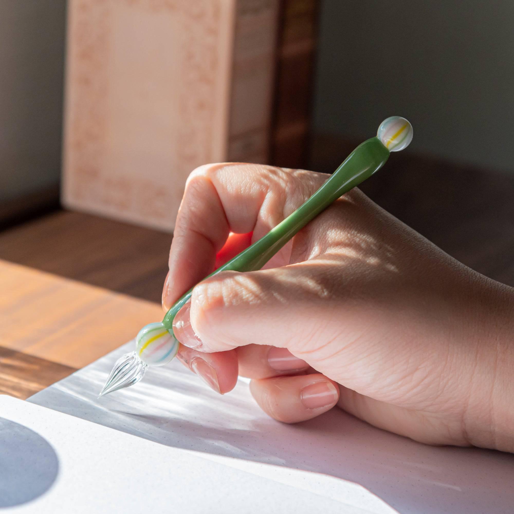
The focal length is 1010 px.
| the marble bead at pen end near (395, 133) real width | 11 millimeters. |
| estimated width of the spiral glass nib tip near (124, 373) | 9 millimeters. |
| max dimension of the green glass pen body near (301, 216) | 90 millimeters. |
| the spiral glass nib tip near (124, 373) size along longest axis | 19 millimeters. |
